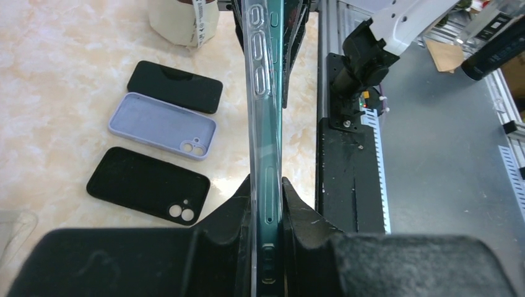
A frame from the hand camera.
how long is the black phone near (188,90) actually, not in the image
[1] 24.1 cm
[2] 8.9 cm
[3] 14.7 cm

3

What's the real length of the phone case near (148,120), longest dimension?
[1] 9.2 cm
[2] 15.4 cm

2

